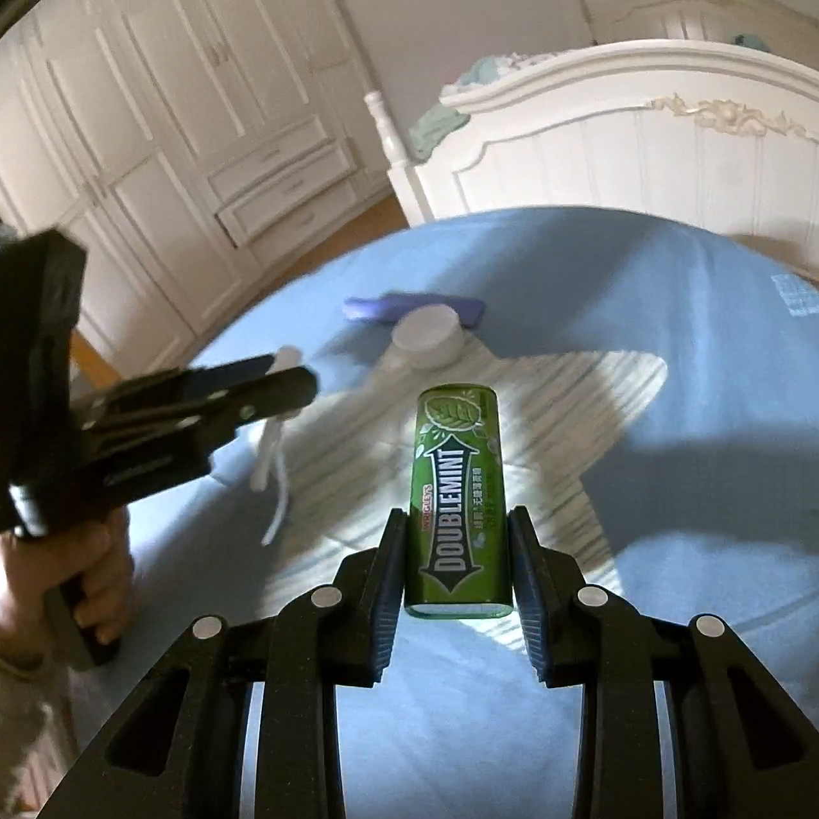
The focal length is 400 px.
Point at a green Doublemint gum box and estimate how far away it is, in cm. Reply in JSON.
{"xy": [458, 506], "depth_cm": 11.2}
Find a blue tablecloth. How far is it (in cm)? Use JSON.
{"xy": [738, 449], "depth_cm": 12.9}
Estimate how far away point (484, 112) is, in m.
0.741
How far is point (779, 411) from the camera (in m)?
0.129
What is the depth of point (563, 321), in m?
0.204
